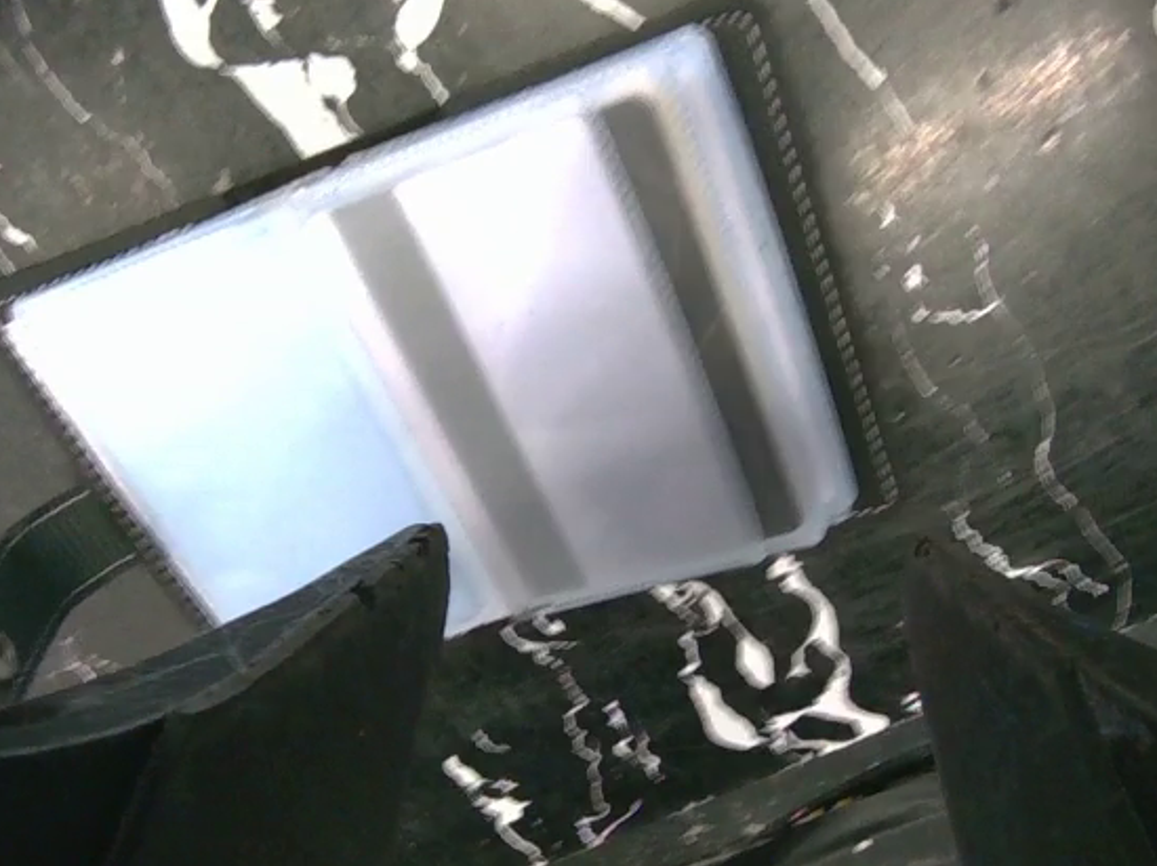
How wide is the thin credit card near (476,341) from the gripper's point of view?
about 9.4 centimeters
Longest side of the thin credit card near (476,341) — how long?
about 14.1 centimeters
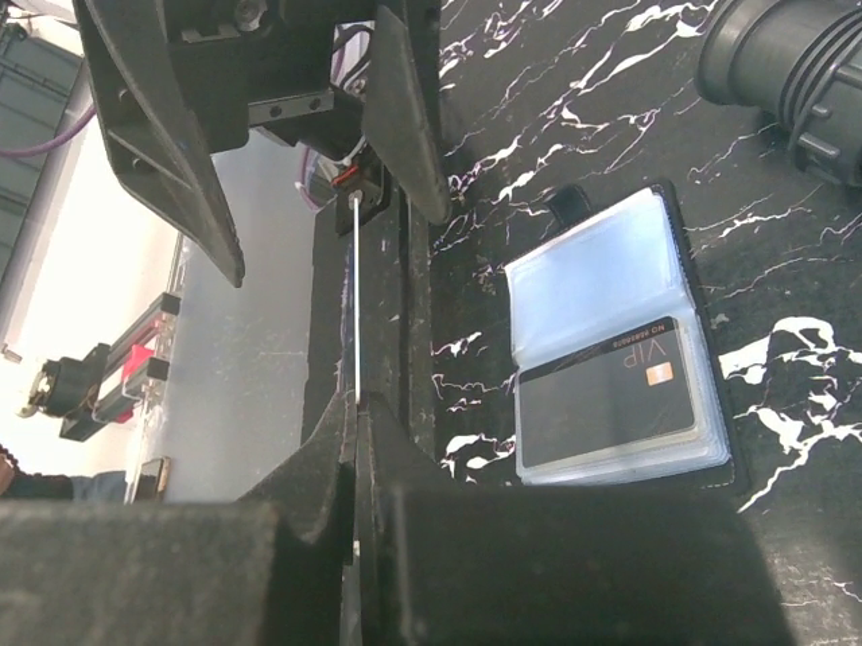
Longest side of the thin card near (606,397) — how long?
about 8.3 centimeters
